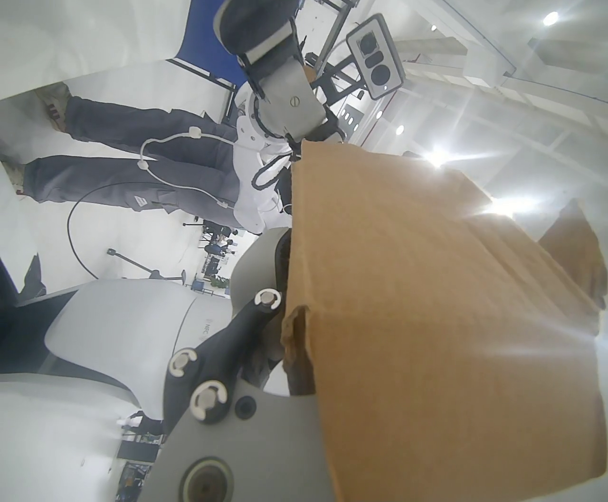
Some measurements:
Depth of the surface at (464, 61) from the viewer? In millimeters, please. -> approximately 4378 millimeters
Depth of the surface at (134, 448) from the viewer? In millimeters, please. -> approximately 4097 millimeters
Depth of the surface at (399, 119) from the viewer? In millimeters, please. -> approximately 6274 millimeters
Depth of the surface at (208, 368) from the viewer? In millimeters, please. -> approximately 67 millimeters
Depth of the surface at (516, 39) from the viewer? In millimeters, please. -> approximately 3467 millimeters
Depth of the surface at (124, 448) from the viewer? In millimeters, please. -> approximately 3880 millimeters
